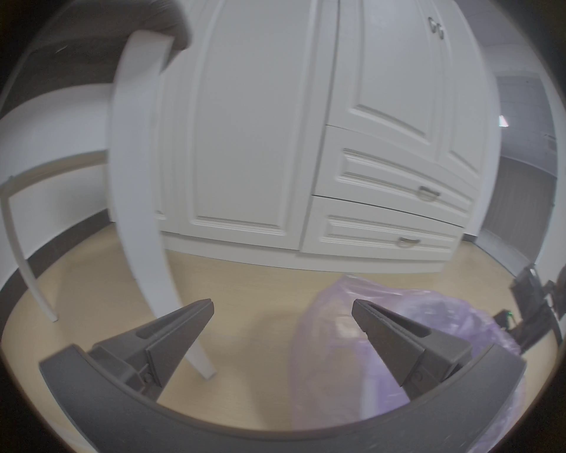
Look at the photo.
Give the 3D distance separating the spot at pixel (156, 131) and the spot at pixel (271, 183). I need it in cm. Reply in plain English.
A straight line from the spot at pixel (156, 131) to the spot at pixel (271, 183) would be 38.2 cm long.
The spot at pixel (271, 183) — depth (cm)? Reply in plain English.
The distance from the camera to the spot at pixel (271, 183) comes out to 38.9 cm.
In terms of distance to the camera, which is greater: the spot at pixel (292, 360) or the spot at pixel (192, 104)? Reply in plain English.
Between the spot at pixel (292, 360) and the spot at pixel (192, 104), the one lying at greater depth is the spot at pixel (192, 104).
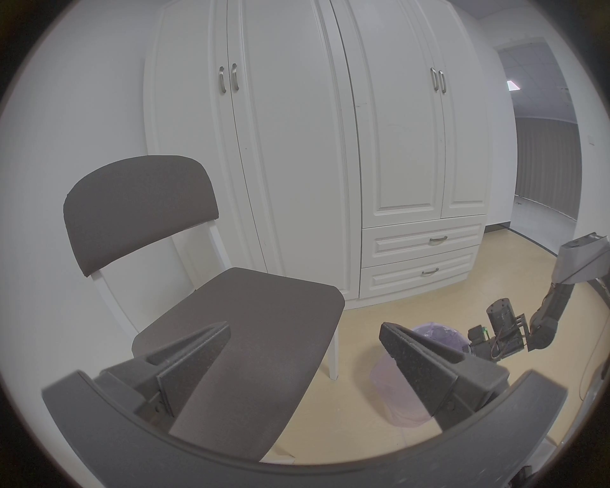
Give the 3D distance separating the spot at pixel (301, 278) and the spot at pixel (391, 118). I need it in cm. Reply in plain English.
A straight line from the spot at pixel (301, 278) to the spot at pixel (391, 118) would be 71.8 cm long.
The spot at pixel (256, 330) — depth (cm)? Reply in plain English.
The distance from the camera to the spot at pixel (256, 330) comes out to 26.3 cm.
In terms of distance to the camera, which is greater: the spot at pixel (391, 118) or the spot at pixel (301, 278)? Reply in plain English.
Between the spot at pixel (391, 118) and the spot at pixel (301, 278), the one lying at greater depth is the spot at pixel (301, 278).
